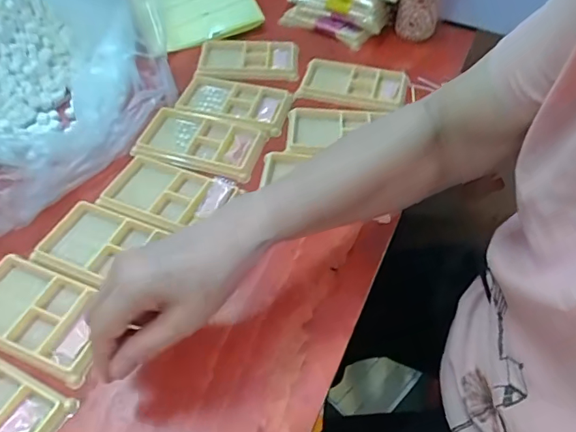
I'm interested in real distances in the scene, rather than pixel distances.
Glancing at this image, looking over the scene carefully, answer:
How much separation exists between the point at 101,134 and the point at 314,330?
31.7 centimetres

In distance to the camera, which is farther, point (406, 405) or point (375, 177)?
point (406, 405)

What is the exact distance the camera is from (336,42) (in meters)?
0.704

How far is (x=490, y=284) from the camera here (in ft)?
1.368

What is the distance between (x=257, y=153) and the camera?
536 mm

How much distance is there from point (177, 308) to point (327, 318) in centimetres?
15.2

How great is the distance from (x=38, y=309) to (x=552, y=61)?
42.9 centimetres

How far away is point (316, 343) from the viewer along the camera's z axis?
39.7 centimetres

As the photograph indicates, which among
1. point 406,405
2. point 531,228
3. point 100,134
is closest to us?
point 531,228

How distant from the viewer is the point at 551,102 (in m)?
0.293

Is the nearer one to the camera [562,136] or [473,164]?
[562,136]

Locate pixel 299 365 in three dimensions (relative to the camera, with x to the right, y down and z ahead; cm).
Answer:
(1.0, 12.1, 38.3)

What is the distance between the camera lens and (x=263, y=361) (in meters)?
0.381

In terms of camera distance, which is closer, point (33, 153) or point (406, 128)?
point (406, 128)

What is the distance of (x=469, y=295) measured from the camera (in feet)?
1.537

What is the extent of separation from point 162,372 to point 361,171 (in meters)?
0.224

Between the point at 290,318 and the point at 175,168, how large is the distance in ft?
0.724

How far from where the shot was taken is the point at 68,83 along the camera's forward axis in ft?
1.983

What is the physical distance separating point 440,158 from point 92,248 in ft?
1.093

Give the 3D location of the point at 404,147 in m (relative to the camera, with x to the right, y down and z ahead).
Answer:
(0.093, -0.055, 0.380)

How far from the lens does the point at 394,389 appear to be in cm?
103.3

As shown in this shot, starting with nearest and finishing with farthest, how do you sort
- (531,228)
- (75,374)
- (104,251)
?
(531,228) < (75,374) < (104,251)

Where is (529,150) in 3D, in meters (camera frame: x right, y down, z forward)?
(0.167, -0.045, 0.327)
